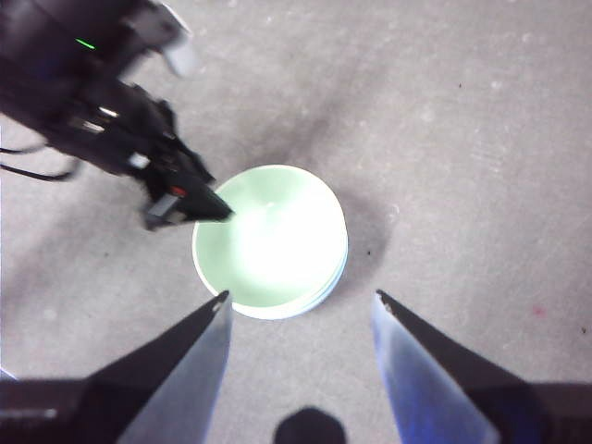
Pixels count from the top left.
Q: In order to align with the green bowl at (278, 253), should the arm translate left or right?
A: Confirmed: left.
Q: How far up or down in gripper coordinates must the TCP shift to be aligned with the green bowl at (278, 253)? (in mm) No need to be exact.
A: Go 112 millimetres down.
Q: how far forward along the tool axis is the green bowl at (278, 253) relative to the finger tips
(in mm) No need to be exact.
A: 267 millimetres in the pointing direction.
